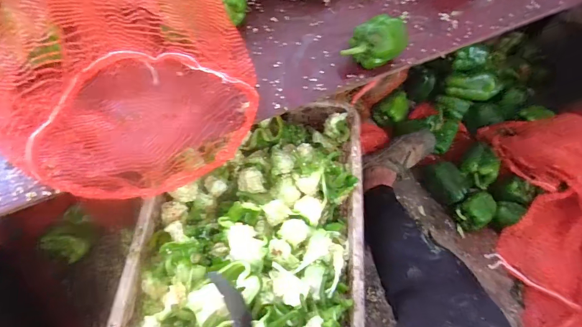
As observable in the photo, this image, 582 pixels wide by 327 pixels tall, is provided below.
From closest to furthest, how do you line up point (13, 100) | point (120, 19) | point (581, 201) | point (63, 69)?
point (13, 100)
point (63, 69)
point (120, 19)
point (581, 201)

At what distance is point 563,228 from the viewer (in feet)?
2.76

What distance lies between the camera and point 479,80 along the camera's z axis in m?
0.97

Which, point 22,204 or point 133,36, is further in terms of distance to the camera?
point 133,36

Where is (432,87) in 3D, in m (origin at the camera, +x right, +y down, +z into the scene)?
(0.397, -0.212, 1.018)

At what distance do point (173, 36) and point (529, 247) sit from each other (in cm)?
85.4

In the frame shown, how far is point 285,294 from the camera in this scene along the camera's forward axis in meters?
0.49

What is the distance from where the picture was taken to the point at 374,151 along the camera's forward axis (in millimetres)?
890

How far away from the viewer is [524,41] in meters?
1.10

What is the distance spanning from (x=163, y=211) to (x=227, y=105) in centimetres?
21.5

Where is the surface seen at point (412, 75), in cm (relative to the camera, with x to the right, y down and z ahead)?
(34.8, -25.2, 103.7)

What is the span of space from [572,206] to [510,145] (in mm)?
241

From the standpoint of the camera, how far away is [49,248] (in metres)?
0.77

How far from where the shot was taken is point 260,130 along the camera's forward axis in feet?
2.24

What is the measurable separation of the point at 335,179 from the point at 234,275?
0.787 feet

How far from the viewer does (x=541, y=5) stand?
2.517ft

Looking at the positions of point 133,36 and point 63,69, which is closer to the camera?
point 63,69

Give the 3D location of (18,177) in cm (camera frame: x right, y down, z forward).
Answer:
(-38.5, 2.0, 49.6)

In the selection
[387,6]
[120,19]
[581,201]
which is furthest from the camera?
[581,201]

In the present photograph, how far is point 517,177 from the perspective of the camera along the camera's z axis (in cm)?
88.7

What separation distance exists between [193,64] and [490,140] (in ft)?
2.50

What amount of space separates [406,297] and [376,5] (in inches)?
21.99

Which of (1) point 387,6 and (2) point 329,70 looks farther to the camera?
(1) point 387,6
